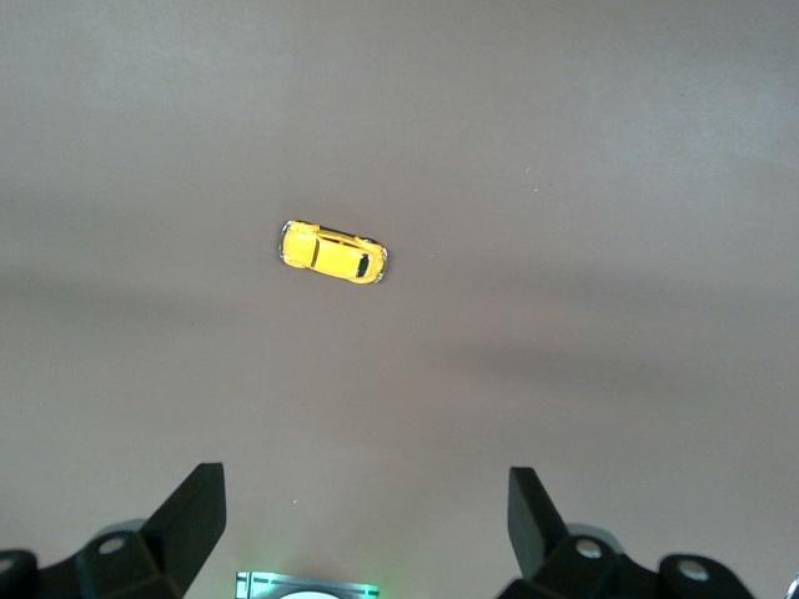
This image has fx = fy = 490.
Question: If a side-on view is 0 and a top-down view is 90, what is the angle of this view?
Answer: Around 73 deg.

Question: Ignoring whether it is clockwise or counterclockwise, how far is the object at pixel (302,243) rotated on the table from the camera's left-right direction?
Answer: Around 15 deg.

